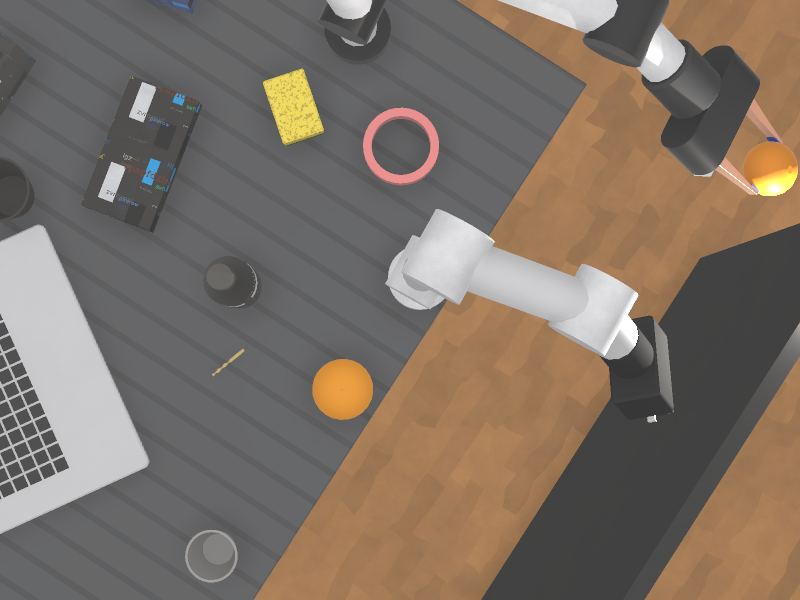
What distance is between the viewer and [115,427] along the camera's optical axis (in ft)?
6.94

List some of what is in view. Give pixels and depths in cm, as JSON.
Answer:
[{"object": "cup", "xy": [211, 555], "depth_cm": 211.6}]

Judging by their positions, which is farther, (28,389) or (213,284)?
(28,389)

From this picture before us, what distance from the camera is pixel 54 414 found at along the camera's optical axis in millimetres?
2115

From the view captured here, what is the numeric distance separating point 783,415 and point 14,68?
1521 millimetres

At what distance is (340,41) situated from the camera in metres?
2.11

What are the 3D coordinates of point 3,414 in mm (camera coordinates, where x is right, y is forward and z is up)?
(-509, 2114, -147)

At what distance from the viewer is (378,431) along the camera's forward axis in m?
2.92

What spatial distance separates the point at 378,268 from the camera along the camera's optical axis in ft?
7.00

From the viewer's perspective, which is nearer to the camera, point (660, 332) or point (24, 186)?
point (660, 332)

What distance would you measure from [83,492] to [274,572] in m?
0.85

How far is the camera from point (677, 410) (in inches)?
86.96

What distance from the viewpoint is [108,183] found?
210.2 centimetres

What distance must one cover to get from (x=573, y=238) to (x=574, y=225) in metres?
0.02

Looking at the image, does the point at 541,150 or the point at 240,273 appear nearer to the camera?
the point at 240,273

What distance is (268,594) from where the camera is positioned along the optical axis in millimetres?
2907

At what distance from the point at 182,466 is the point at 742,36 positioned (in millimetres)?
1394

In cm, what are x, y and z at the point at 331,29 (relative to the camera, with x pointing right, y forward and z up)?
(-8.3, 200.0, 32.9)
